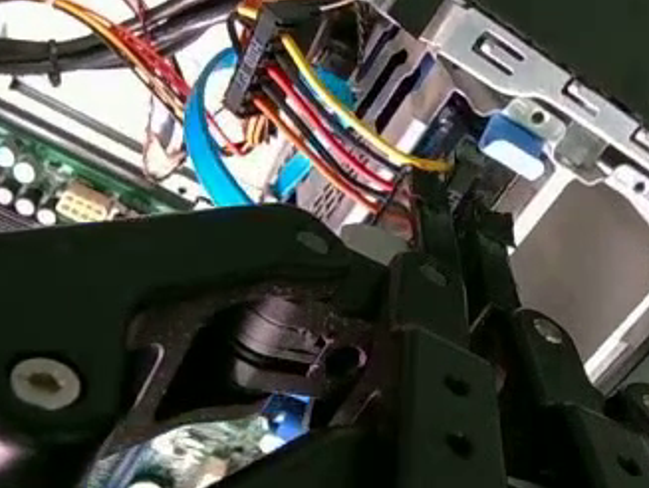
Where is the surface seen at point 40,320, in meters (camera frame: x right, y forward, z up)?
(-0.027, 0.077, -0.007)

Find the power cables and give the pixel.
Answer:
(308, 70)

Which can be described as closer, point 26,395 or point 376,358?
point 26,395

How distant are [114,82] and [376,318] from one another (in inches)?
10.00

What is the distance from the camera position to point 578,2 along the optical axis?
16.5 centimetres

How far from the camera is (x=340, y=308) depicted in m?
0.116

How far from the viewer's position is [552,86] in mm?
178

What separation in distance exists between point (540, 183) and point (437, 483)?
146mm

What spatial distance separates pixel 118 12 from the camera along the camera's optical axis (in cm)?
31.4

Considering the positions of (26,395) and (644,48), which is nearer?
(26,395)

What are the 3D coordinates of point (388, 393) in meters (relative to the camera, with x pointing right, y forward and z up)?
(0.008, 0.091, -0.018)

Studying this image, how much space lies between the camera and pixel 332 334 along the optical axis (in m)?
0.111

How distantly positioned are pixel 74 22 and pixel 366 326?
25.8cm

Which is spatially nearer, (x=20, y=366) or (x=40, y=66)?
(x=20, y=366)

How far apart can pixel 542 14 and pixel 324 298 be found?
93 millimetres

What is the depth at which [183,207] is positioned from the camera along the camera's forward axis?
0.364m

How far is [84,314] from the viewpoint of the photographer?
3.13 inches

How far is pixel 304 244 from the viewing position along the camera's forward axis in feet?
0.374
